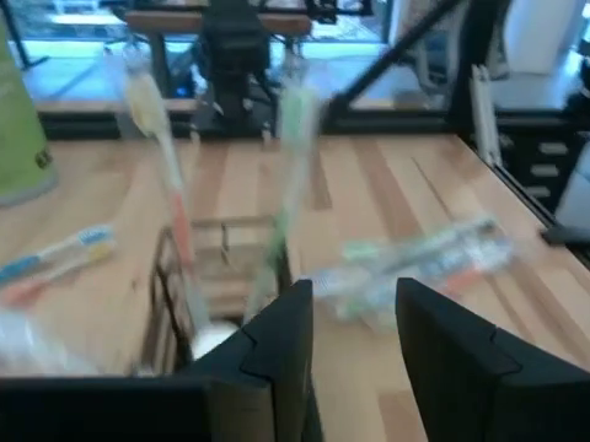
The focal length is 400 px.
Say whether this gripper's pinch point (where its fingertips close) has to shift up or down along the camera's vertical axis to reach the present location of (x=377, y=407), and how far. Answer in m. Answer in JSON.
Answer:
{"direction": "down", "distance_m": 0.102}

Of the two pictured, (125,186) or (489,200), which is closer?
(489,200)

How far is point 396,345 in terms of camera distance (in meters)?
0.297

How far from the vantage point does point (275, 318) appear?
79 mm

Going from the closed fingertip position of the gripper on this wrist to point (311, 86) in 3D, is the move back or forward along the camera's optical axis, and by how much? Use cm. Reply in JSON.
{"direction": "forward", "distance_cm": 7.2}

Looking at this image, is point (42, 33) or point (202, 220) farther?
point (42, 33)

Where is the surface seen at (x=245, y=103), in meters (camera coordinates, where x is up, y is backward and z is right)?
(0.178, -0.612, -0.074)

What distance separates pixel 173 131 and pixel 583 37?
450.1 centimetres

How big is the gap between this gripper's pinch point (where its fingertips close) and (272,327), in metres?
0.040

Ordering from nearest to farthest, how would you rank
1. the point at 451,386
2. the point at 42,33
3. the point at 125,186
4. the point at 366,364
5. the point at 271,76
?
the point at 451,386 < the point at 366,364 < the point at 125,186 < the point at 271,76 < the point at 42,33

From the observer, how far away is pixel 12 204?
470mm

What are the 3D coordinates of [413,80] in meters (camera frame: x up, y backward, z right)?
(0.835, -2.319, 0.705)

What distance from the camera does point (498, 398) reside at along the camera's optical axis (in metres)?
0.055

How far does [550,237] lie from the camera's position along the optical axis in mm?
394

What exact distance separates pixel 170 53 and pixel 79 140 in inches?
55.44

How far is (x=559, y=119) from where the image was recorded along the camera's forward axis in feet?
2.088

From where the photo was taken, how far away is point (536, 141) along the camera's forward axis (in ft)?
2.085

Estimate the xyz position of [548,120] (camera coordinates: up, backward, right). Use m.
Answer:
(0.167, -0.632, 0.423)

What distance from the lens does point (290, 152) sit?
19.7 centimetres

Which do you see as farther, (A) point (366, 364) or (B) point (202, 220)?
(B) point (202, 220)

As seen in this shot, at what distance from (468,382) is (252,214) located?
15.55 inches

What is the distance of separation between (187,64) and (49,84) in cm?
170.4

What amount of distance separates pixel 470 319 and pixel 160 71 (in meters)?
2.003

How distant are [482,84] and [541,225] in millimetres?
258

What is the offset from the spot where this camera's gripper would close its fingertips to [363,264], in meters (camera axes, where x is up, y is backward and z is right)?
(-0.019, -0.250, 0.045)

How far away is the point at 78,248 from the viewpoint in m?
0.390

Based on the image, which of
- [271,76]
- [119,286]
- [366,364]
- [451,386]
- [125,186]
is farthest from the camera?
[271,76]
